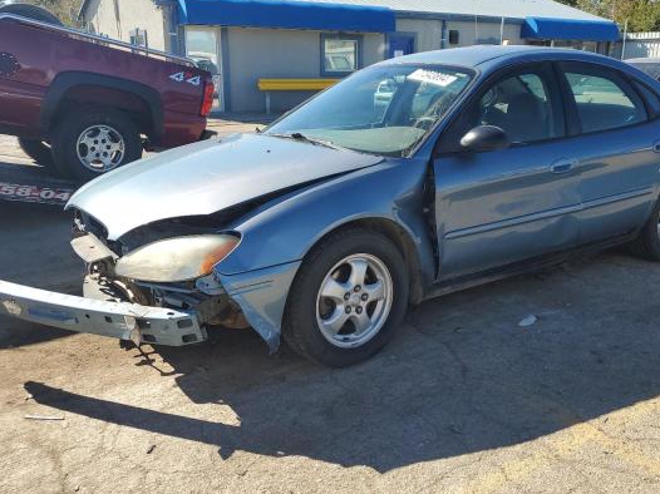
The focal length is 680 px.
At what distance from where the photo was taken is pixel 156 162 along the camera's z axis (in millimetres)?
4184

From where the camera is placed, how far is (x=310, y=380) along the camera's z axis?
3.54m

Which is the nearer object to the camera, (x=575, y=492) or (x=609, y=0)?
(x=575, y=492)

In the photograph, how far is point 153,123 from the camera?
24.7ft

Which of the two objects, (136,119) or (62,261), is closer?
(62,261)

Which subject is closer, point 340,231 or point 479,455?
point 479,455

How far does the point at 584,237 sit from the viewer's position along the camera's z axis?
470 cm

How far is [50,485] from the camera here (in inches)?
107

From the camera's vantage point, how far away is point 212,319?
10.6 feet

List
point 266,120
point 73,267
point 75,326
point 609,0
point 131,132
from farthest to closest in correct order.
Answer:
point 609,0
point 266,120
point 131,132
point 73,267
point 75,326

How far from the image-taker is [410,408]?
10.7ft

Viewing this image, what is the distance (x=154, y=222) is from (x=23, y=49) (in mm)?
4326

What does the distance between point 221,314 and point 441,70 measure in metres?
2.20

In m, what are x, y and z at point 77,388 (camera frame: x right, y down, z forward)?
(-1.30, 0.73, 3.51)

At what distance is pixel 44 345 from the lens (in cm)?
404

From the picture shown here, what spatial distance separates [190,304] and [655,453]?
7.14 feet

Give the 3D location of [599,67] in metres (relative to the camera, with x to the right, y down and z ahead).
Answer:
(1.94, -1.30, 4.88)

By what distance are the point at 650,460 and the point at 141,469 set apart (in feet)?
7.05

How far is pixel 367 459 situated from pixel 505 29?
81.7 feet

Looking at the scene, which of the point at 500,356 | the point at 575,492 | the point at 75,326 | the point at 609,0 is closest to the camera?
the point at 575,492

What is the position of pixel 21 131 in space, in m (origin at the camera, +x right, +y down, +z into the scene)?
(-3.15, -1.19, 7.02)

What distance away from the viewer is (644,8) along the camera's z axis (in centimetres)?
3815

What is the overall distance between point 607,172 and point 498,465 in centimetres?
263
